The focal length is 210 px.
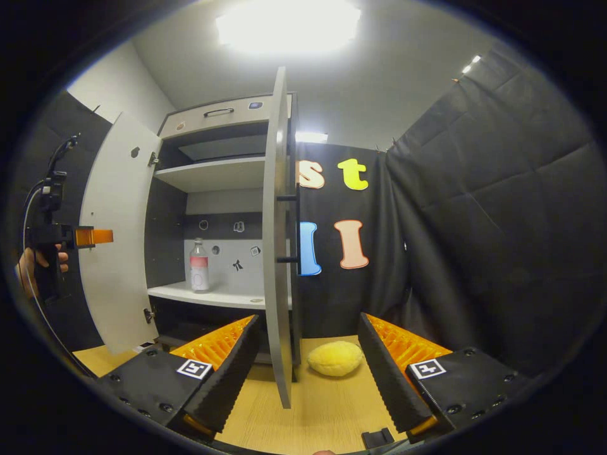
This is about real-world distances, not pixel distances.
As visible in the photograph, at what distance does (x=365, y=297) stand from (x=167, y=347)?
104.7 cm

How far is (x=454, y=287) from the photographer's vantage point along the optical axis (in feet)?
2.361

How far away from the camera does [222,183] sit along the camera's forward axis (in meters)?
0.784

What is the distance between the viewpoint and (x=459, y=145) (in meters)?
0.635

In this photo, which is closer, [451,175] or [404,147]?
[451,175]

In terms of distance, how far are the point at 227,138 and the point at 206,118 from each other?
5.24 inches

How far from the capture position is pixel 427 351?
0.079 m

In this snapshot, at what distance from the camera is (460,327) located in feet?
1.990

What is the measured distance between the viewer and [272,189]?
302 mm

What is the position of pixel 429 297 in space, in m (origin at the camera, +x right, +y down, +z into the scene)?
(0.660, 0.419, 0.856)

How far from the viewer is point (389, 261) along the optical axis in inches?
42.84

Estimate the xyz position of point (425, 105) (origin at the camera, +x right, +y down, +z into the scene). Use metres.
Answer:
(1.375, -1.605, 1.590)

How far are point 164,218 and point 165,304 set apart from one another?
382 millimetres

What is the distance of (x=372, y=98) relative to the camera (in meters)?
1.704

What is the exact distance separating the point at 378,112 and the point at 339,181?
5.092ft

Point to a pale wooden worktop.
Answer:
[322, 404]

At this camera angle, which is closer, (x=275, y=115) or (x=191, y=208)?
(x=275, y=115)
